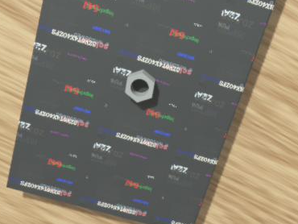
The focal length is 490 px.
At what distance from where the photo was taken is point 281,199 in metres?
0.335

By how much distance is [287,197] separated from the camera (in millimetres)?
334

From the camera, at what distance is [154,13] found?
285mm

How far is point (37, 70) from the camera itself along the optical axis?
11.89 inches

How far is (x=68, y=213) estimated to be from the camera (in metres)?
0.352

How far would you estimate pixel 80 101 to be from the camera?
0.306 meters

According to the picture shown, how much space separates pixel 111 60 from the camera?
296 millimetres

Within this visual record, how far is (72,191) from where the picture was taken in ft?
1.072

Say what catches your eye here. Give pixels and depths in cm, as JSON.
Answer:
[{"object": "nut", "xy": [137, 94], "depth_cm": 29.6}, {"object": "book", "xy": [121, 30], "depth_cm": 29.0}]
